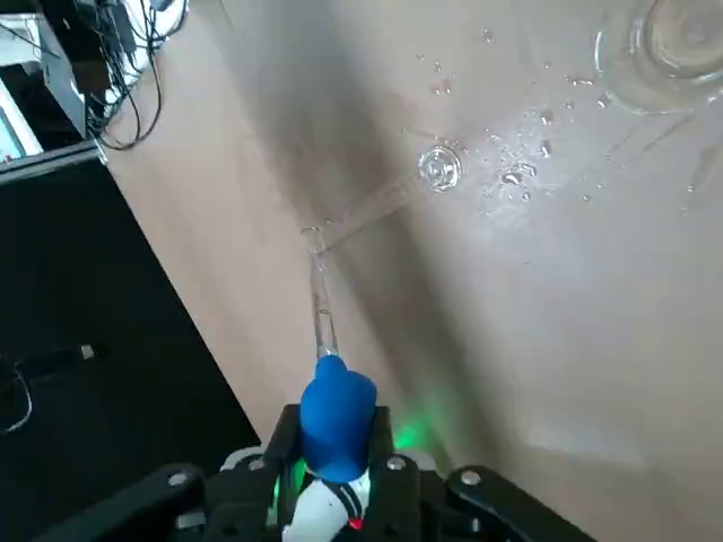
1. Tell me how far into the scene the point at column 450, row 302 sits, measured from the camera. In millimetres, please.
About 667 millimeters.
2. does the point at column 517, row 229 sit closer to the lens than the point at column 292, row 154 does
Yes.
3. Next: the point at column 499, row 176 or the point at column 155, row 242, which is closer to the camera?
The point at column 499, row 176.
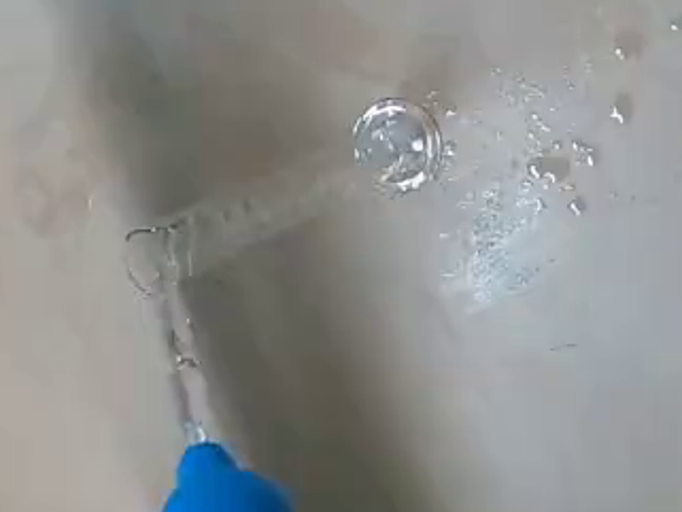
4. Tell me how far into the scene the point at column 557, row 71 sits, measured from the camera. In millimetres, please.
About 472 millimeters.
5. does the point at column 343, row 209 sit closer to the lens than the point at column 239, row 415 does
Yes.
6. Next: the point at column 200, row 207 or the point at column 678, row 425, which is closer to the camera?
The point at column 678, row 425.
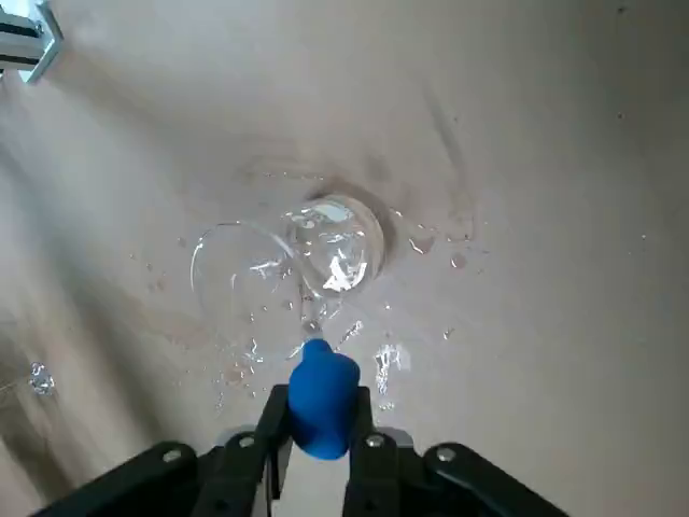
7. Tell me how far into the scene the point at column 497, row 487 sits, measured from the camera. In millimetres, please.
About 89 millimeters.
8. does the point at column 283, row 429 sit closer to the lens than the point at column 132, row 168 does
Yes.
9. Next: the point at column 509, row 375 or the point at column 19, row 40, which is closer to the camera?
The point at column 509, row 375.
